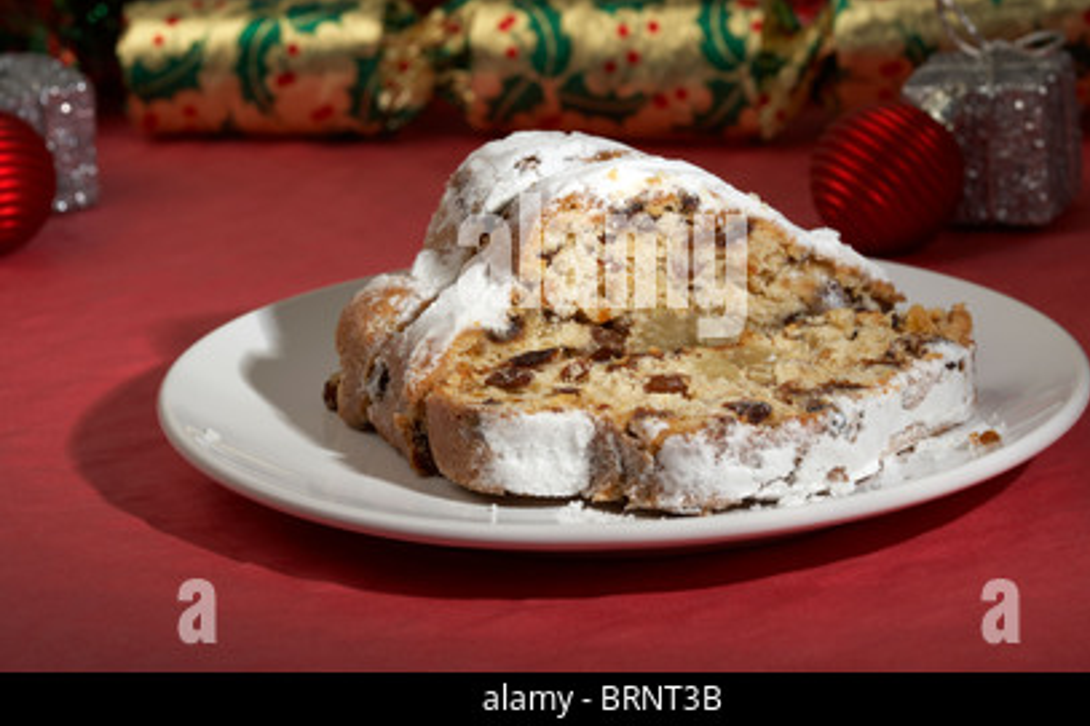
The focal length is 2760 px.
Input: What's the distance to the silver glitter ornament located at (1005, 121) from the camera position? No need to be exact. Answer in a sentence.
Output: The z-distance from the camera to the silver glitter ornament located at (1005, 121) is 758 millimetres.
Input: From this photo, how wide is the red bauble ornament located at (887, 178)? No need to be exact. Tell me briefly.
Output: The red bauble ornament located at (887, 178) measures 39 millimetres across.
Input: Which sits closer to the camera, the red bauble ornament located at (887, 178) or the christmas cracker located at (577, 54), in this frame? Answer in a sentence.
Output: Of the red bauble ornament located at (887, 178) and the christmas cracker located at (577, 54), the one in front from the camera's view is the red bauble ornament.
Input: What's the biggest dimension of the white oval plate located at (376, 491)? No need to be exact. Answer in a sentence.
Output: The longest visible dimension of the white oval plate located at (376, 491) is 193 millimetres.
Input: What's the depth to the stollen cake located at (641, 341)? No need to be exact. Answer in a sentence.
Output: The stollen cake located at (641, 341) has a depth from the camera of 590 millimetres.
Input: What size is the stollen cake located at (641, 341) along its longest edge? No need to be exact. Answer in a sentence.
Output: Lengthwise, the stollen cake located at (641, 341) comes in at around 134 millimetres.
